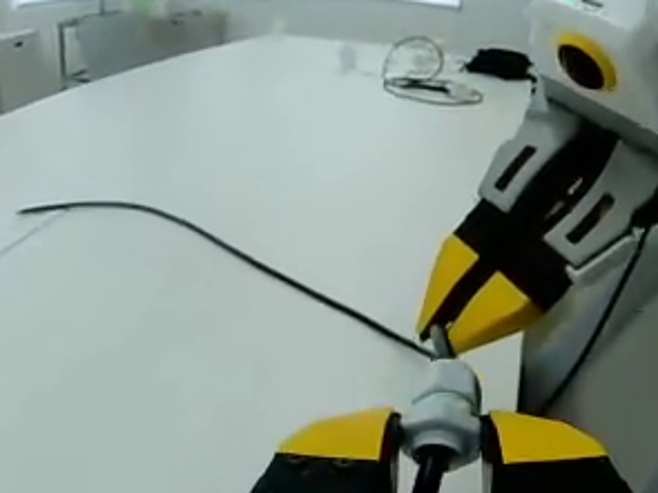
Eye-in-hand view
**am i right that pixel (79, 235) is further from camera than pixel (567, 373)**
Yep

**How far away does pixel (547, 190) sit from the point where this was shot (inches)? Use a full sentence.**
Seen from the camera, pixel (547, 190) lies at a depth of 8 inches.

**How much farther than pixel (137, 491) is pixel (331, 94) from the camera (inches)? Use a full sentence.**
The offset in depth of pixel (331, 94) relative to pixel (137, 491) is 32 inches.

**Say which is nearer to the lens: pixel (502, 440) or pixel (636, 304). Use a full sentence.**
In this photo, of pixel (502, 440) and pixel (636, 304), the one closer to the camera is pixel (502, 440).

